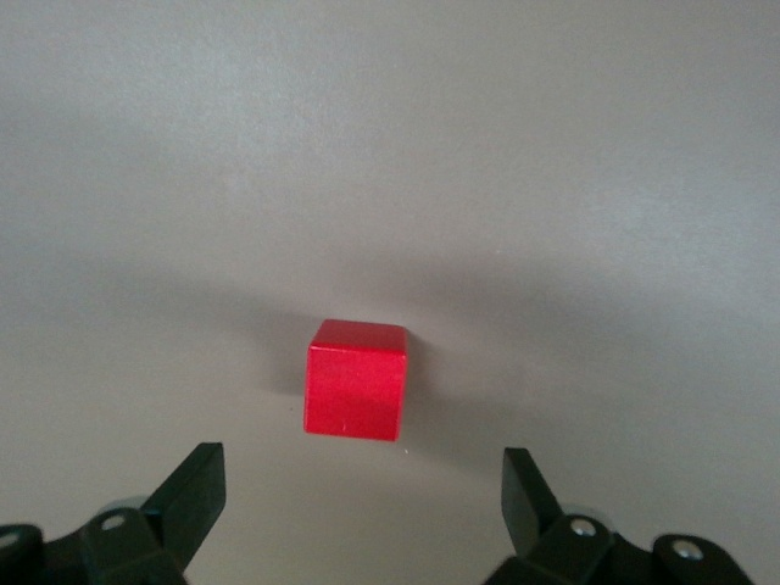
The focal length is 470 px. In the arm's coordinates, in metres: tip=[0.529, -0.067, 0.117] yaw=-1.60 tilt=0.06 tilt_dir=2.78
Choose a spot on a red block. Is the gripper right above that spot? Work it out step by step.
Red block: at (356, 368)
Where the gripper would land: (375, 405)
Offset right in the picture ~ -0.009 m
Offset up in the picture ~ 0.019 m
Picture right, in the arm's axes = (cos(yaw), sin(yaw)) = (cos(-1.60), sin(-1.60)) = (-0.029, -1.000)
Picture up, in the arm's axes = (-sin(yaw), cos(yaw)) = (1.000, -0.029)
Move = offset right * picture right + offset up * picture up = -0.009 * (-0.029, -1.000) + 0.019 * (1.000, -0.029) = (0.019, 0.008) m
Target = tip + move = (0.529, -0.067) + (0.019, 0.008) = (0.548, -0.059) m
Distance to move = sqrt(0.019**2 + 0.008**2) = 0.021 m
Lined up (within 0.02 m)? 0.021 >= 0.02, so no
